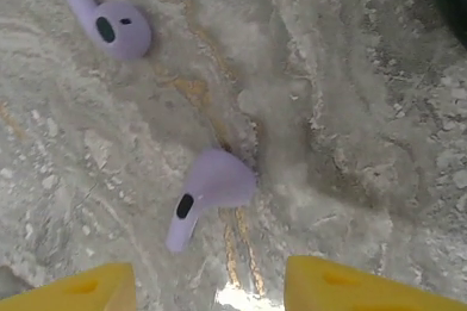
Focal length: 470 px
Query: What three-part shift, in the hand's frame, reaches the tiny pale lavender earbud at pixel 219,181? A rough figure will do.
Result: 0 cm to the right, then 1 cm up, then 2 cm forward
